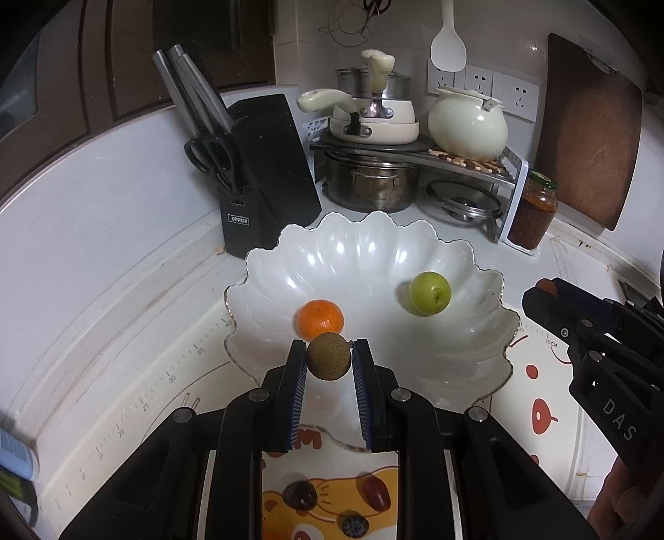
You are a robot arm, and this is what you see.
### Is it the red date @ column 375, row 492 or the cartoon mat @ column 535, row 386 that's farther from the camera?
cartoon mat

### I want to know how far the small round brown fruit @ column 329, row 356 is from the camera. (Unit: millimetres) Leave out the unit.
111

### How much farther from the viewer is the cream kettle @ column 466, row 124 than the green fruit @ column 429, row 293, in millimetres? Leave out the unit.
67

### From where this photo was taken, how far away is the dark round fruit @ column 299, row 494, in millimetres? Leave out the unit.
142

### How far into the scene is the surface at column 538, row 314, counting from the camera, in millimetres? Leave out the unit.
108

### Tell me the distance from the viewpoint to the black knife block @ column 265, row 175. (Unit: millimetres) Leave out the unit.
298

### Checking: how far is the white scalloped bowl @ column 365, row 258 from my camera right now, in millimetres? Leave out the unit.
336

### Please give distance of the orange mandarin @ column 320, row 318 from the black knife block @ column 265, row 175. (Unit: millimetres) Leave out the unit.
193

